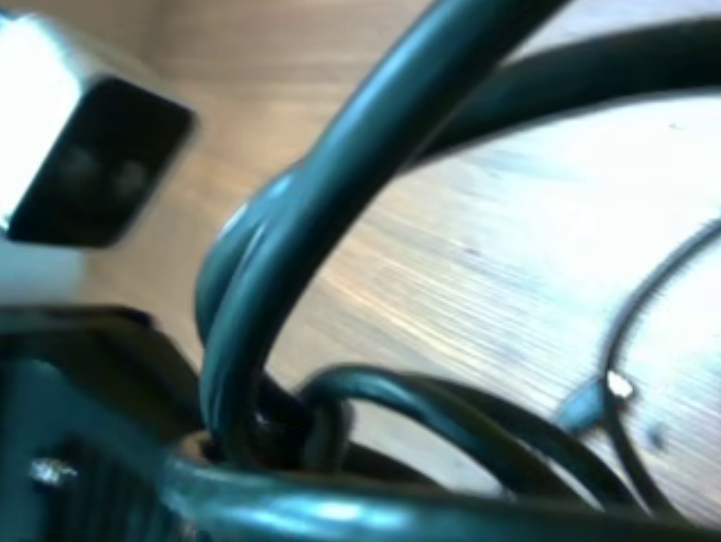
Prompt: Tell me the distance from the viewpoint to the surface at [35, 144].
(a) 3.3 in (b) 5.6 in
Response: b

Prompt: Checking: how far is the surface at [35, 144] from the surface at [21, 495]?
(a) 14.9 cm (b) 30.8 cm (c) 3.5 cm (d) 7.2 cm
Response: d

